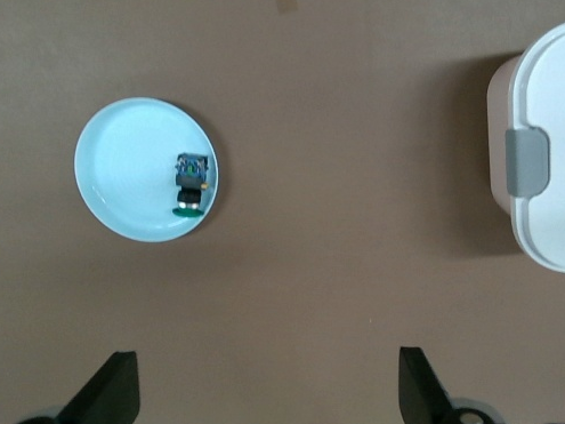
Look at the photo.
Camera distance of the switch near 190,186? I need it in metres. Leave out the unit.
0.546
how much do i slide the jaws over and up or down so they're lined up on the switch near 190,186
I need it in metres.
left 0.125, up 0.032
